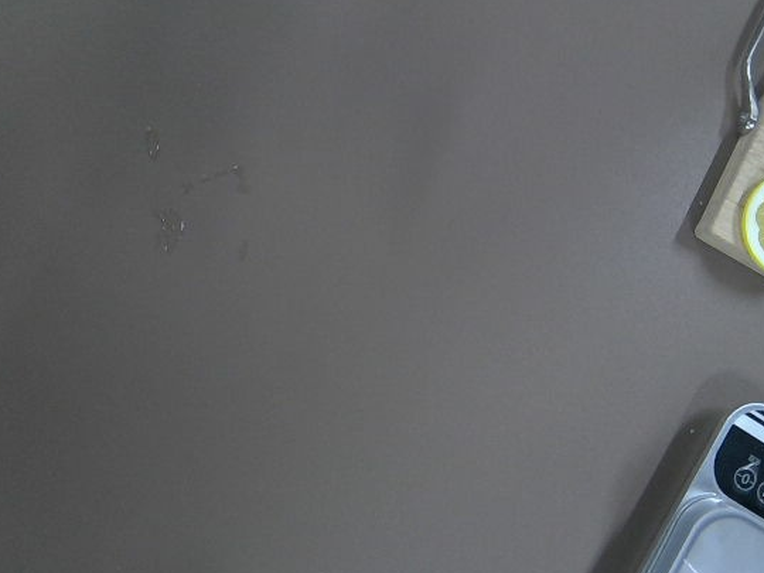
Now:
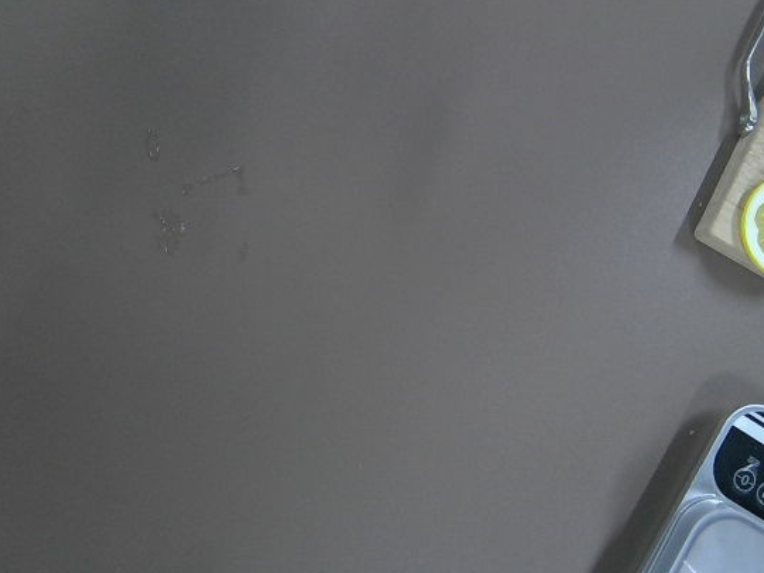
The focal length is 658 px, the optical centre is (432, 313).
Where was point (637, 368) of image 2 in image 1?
[637, 367]
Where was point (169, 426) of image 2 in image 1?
[169, 425]
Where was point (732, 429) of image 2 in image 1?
[732, 428]
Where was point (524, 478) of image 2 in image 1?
[524, 477]
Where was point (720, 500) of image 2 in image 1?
[721, 498]
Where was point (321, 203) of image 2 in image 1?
[321, 201]
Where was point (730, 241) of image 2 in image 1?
[731, 239]
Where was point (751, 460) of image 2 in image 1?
[752, 459]
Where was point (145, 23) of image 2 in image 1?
[145, 21]
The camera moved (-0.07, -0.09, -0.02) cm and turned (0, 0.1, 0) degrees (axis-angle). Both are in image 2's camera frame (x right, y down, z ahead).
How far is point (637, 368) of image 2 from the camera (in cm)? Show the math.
Match in image 1: (637, 367)
Lens distortion: small
Without the rotation = (637, 367) rotated by (0, -0.1, 0) degrees = (636, 367)
Disparity in x = 636 - 637 = -1 px, too small to triangulate
Depth ≈ 34.8 cm
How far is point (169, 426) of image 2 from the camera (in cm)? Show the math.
Match in image 1: (169, 425)
Lens distortion: small
Without the rotation = (169, 425) rotated by (0, -0.1, 0) degrees = (168, 425)
Disparity in x = 168 - 169 = -1 px, too small to triangulate
Depth ≈ 31.9 cm
